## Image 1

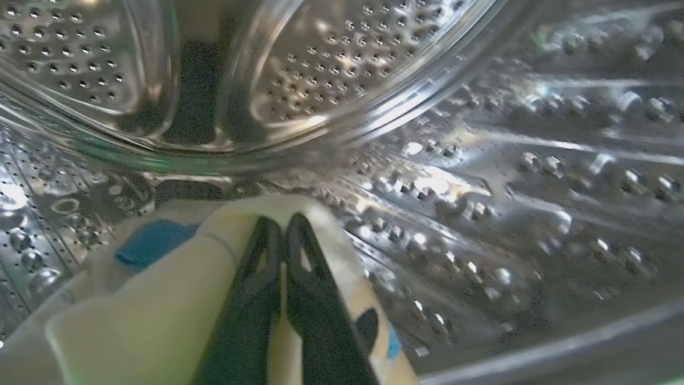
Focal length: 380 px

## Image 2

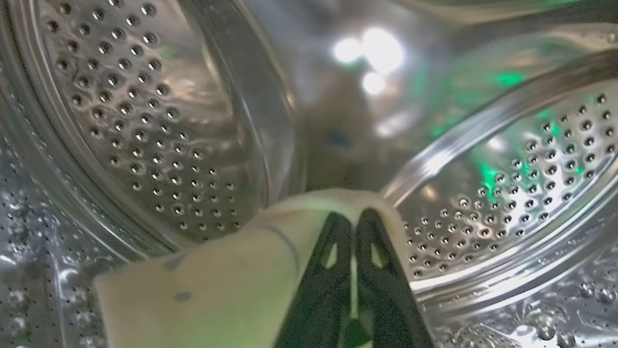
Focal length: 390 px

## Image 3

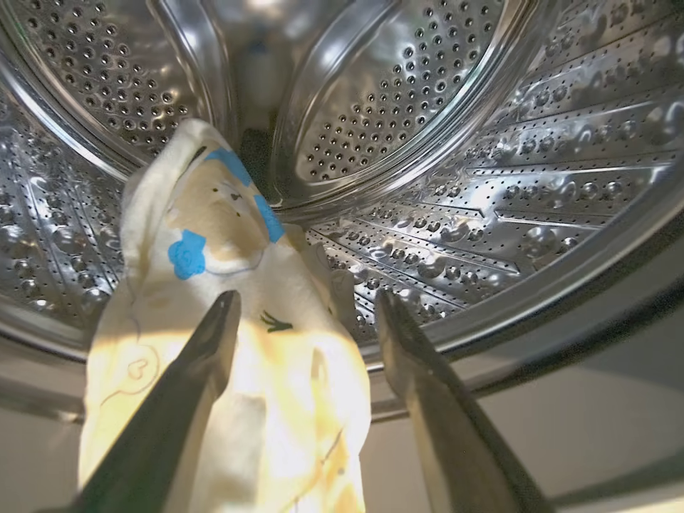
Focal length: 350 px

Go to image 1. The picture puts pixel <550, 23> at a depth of 26.5 centimetres.
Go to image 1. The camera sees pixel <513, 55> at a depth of 28.5 centimetres.
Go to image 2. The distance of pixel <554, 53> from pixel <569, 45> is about 1.0 centimetres.
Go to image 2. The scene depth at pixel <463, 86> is 23.9 centimetres.
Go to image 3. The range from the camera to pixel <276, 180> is 39.8 centimetres.
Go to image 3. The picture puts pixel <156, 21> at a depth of 27.6 centimetres.
